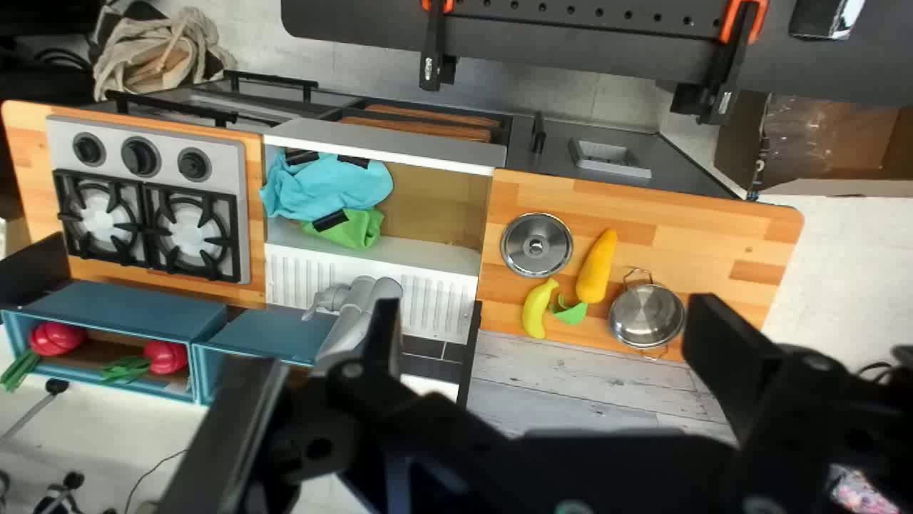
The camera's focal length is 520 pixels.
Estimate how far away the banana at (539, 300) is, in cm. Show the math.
Actual span ≈ 8.6 cm
Edge pixels: (530, 336), (545, 281)
Apparent span = √((545 − 530)² + (336 − 281)²) = 57 px
Distance = focal length × actual span ÷ apparent span = 520 × 8.6 ÷ 57 = 78.5 cm
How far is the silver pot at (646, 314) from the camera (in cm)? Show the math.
Actual span ≈ 8.8 cm
Edge pixels: (646, 284), (646, 348)
Apparent span = 348 − 284 = 64 px
Distance = focal length × actual span ÷ apparent span = 520 × 8.8 ÷ 64 = 71.5 cm
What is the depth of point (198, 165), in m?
0.785
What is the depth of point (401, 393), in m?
0.105
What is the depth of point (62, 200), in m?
0.841
